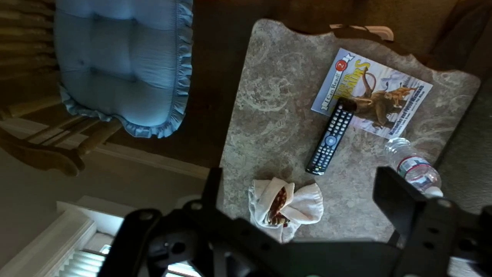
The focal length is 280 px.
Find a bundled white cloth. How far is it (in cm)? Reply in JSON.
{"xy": [307, 204], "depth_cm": 76.9}
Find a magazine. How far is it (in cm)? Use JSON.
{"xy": [373, 95], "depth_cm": 65.5}
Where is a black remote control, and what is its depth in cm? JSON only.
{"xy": [330, 138], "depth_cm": 67.9}
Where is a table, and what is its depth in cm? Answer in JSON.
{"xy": [265, 126], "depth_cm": 72.0}
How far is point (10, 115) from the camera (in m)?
0.75
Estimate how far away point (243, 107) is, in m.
0.70
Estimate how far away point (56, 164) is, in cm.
68.5
